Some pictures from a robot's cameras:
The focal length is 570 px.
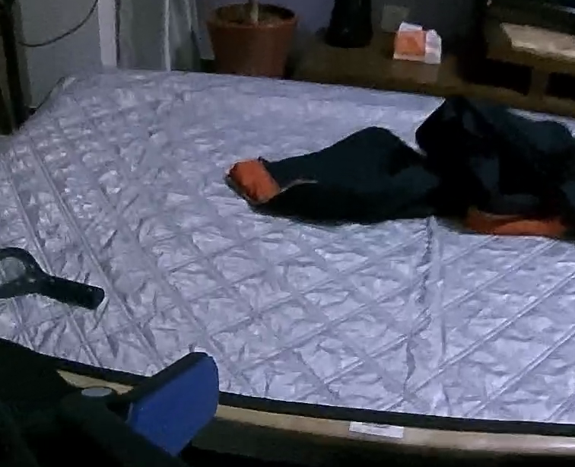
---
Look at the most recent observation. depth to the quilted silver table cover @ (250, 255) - 61.6 cm
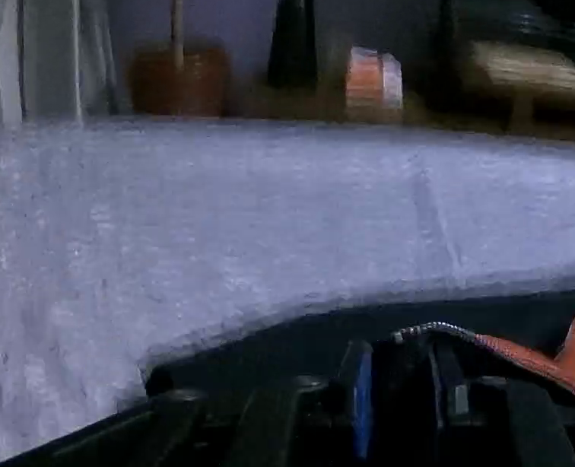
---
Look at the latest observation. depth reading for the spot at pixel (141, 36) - 147.1 cm
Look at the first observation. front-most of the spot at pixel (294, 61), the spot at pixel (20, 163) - The spot at pixel (20, 163)
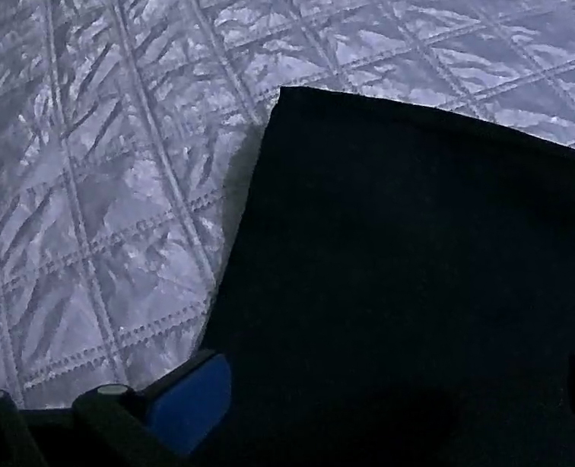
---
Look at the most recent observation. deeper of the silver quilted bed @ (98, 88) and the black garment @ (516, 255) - The silver quilted bed
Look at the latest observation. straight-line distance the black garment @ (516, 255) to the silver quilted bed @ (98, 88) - 25.1 cm
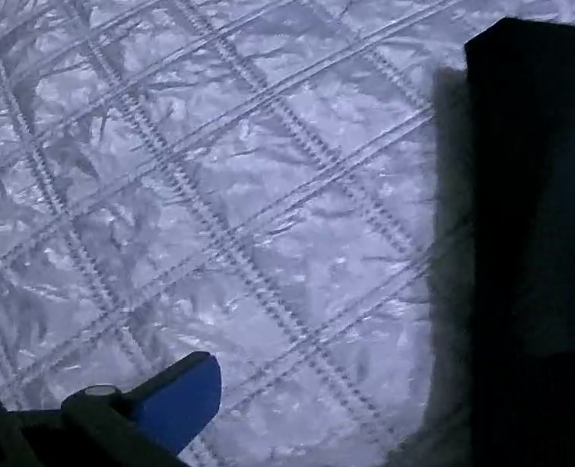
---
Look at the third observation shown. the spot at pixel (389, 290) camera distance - 22.4 cm
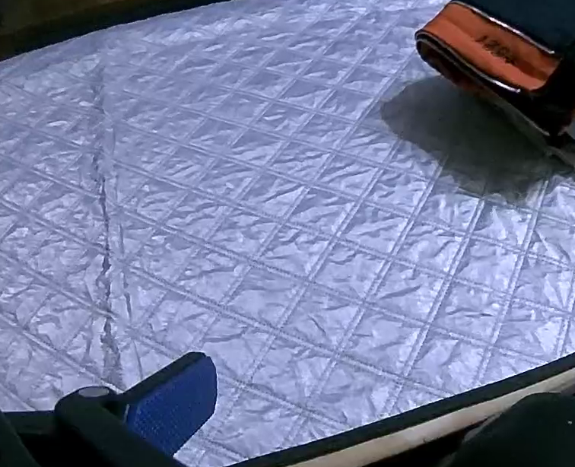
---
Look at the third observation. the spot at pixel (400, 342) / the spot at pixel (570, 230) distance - 8.7 cm
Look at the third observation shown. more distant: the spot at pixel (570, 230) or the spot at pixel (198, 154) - The spot at pixel (198, 154)
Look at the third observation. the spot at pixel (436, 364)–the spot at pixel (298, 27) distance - 21.9 cm
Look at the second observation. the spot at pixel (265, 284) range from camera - 44.4 cm
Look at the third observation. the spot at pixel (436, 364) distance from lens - 20.7 cm
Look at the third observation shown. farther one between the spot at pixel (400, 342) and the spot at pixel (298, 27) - The spot at pixel (298, 27)
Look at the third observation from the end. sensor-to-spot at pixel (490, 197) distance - 23.3 cm
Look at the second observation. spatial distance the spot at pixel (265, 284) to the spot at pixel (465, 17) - 102.9 cm
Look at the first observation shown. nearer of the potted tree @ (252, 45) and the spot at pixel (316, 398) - The spot at pixel (316, 398)
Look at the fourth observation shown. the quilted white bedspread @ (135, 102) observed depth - 25.8 cm
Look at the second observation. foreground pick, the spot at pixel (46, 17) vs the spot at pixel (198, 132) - The spot at pixel (198, 132)
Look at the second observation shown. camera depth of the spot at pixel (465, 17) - 121.5 cm
